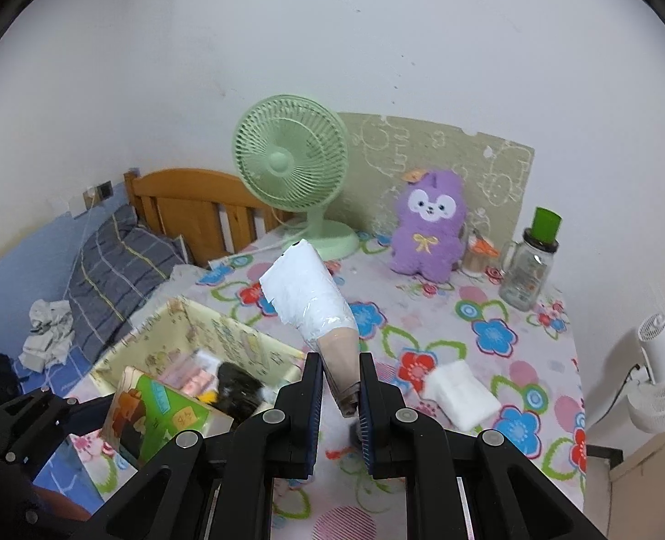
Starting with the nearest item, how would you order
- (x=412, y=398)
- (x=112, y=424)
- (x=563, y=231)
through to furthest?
(x=112, y=424) → (x=412, y=398) → (x=563, y=231)

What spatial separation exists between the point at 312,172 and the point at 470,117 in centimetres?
33.7

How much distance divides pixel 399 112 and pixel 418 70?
10.7cm

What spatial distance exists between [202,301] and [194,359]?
14.4 centimetres

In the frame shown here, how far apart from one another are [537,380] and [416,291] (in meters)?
0.263

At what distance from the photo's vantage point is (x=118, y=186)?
1.049 meters

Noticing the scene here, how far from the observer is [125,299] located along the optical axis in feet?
2.491

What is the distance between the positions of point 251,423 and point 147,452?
0.085 metres

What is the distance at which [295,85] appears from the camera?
0.570 meters

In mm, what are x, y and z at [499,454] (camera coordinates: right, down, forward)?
(44, 48, 53)

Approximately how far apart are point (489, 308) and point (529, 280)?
3.58 inches

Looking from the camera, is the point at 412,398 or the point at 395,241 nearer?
the point at 412,398

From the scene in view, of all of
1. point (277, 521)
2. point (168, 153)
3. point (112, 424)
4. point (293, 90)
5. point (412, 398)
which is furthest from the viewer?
point (168, 153)

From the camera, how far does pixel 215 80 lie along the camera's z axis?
2.114 ft

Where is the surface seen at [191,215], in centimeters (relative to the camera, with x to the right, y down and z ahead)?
(-51.7, -21.0, 93.3)

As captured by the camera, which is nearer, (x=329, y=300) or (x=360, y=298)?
(x=329, y=300)

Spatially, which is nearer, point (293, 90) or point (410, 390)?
point (410, 390)

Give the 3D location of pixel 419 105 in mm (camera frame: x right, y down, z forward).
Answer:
(175, -341, 486)

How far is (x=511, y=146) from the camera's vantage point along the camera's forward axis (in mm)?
437

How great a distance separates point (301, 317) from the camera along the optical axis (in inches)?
5.05

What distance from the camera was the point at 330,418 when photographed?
287 millimetres

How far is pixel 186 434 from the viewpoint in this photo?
6.4 cm

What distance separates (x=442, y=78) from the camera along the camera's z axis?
1.420 feet
